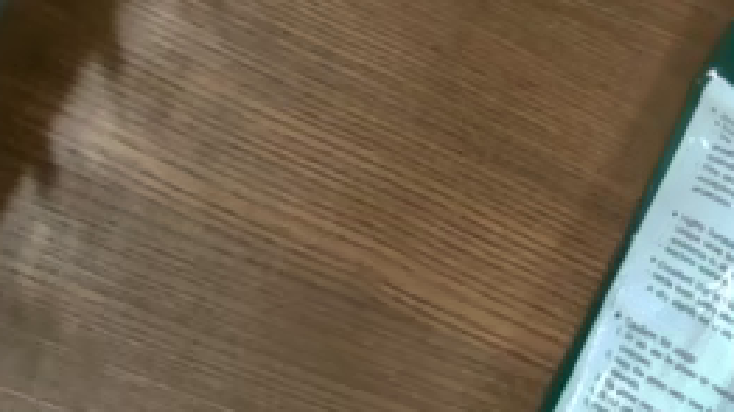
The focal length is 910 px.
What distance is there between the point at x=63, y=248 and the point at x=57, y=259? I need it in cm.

0.3cm

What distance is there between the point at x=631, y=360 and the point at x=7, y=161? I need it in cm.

18.1cm

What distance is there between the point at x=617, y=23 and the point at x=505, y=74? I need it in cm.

3.9cm

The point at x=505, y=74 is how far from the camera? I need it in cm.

26.9cm

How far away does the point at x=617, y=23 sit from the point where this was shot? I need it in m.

0.271m

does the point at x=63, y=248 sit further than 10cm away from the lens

yes

